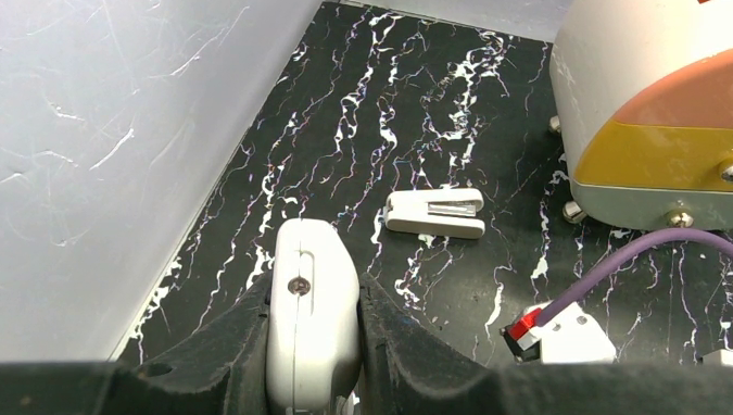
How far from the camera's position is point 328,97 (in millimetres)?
640

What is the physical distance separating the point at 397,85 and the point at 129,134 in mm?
360

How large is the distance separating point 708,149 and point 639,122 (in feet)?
0.222

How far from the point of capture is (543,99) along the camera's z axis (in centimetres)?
63.6

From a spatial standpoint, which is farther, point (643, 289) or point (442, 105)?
point (442, 105)

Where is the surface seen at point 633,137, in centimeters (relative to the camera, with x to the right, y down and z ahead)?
(21.4, -5.6, 39.7)

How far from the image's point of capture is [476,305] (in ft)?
1.602

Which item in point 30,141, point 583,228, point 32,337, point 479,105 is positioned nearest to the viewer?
point 30,141

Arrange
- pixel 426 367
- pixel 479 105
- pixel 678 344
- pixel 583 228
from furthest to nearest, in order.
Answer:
pixel 479 105, pixel 583 228, pixel 678 344, pixel 426 367

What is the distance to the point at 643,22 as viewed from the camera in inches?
15.32

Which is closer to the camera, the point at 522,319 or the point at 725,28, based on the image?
the point at 522,319

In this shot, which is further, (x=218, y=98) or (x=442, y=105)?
(x=442, y=105)

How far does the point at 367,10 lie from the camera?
735 millimetres

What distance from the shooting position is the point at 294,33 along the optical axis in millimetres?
696

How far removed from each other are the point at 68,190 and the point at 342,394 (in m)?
0.368

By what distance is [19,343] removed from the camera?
362mm

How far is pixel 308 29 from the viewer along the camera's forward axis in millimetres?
713

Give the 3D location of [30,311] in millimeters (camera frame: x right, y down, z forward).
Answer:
(-282, 87, 366)

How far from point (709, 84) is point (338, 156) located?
0.365 metres

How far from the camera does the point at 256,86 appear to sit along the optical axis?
63.0cm

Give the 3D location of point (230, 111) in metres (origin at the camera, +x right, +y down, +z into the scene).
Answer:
(-0.172, -0.122, 0.586)

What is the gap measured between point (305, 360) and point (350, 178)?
1.561 feet

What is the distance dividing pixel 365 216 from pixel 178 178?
0.715 feet
